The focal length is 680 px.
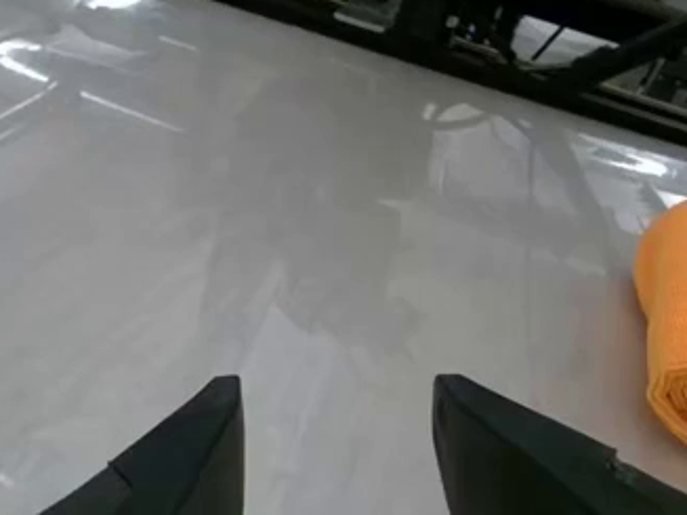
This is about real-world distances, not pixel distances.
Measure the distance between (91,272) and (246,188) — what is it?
115mm

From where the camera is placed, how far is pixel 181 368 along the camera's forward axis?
23.9cm

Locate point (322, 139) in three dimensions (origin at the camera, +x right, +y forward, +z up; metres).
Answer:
(-0.015, 0.445, 0.075)

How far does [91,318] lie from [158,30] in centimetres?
36.4

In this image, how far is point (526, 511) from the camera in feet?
0.246

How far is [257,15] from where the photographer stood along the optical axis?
649 mm

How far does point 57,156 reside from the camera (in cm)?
33.8

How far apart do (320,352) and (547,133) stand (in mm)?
376

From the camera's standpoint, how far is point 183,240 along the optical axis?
0.306 meters

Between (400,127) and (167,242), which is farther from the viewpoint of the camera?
(400,127)

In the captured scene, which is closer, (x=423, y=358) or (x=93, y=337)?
(x=93, y=337)

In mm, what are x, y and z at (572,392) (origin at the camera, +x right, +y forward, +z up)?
(95, 292, -56)

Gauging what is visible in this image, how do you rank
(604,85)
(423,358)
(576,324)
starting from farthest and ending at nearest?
(604,85)
(576,324)
(423,358)

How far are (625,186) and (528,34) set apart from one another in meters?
0.395

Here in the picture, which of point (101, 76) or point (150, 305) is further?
point (101, 76)

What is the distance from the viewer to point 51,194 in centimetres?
30.9

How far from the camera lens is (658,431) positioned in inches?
11.26

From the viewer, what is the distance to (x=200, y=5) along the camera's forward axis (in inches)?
24.81

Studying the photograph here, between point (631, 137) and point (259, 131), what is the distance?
35.6 cm

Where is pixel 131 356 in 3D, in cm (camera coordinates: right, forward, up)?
(-7.6, 23.7, -3.5)

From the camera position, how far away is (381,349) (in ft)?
0.920

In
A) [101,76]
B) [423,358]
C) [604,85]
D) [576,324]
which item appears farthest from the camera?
[604,85]

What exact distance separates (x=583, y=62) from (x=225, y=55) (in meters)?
0.319
